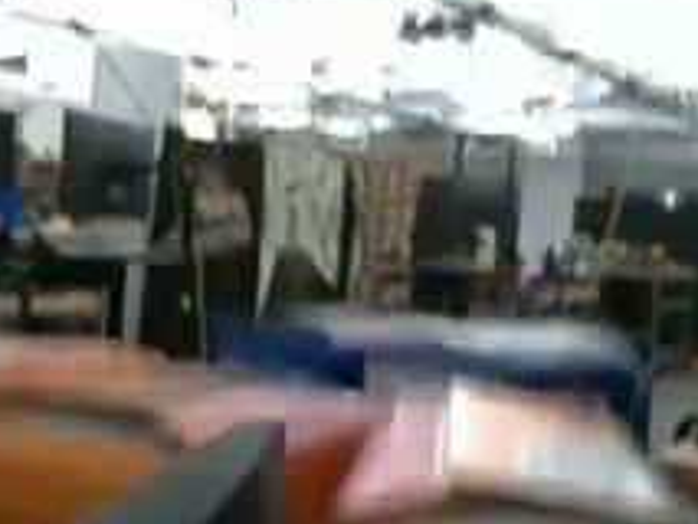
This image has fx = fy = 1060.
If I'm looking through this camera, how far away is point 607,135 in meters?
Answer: I'd say 5.38 m.
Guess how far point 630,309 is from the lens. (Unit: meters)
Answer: Estimated at 5.43 m.
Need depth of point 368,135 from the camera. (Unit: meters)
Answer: 5.77 m.
